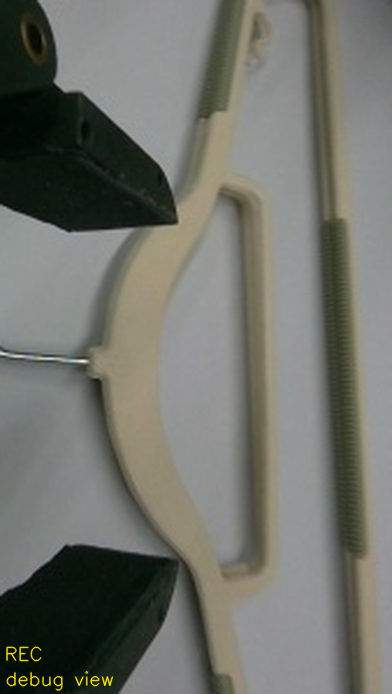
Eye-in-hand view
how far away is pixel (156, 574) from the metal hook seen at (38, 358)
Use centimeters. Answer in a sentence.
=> The 3D distance between the metal hook seen at (38, 358) and pixel (156, 574) comes to 7.7 centimetres.
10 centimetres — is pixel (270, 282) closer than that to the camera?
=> No
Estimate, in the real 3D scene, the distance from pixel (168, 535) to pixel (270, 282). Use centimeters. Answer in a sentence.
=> The segment joining pixel (168, 535) and pixel (270, 282) has a length of 10.5 centimetres.
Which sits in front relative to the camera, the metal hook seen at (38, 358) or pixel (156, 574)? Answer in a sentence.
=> Out of the metal hook seen at (38, 358) and pixel (156, 574), closest to the camera is pixel (156, 574).
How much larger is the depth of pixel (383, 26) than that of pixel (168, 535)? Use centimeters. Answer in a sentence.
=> Along the depth axis, pixel (383, 26) lies beyond pixel (168, 535) by 14.0 centimetres.
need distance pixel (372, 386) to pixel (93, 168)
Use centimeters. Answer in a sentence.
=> The actual distance between pixel (372, 386) and pixel (93, 168) is close to 21.1 centimetres.
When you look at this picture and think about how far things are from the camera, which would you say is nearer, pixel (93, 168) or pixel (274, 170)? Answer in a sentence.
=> When pixel (93, 168) and pixel (274, 170) are compared by distance to the camera, the closer is pixel (93, 168).
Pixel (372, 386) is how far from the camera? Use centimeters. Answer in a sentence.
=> From where the picture was taken, pixel (372, 386) is about 25.1 centimetres away.
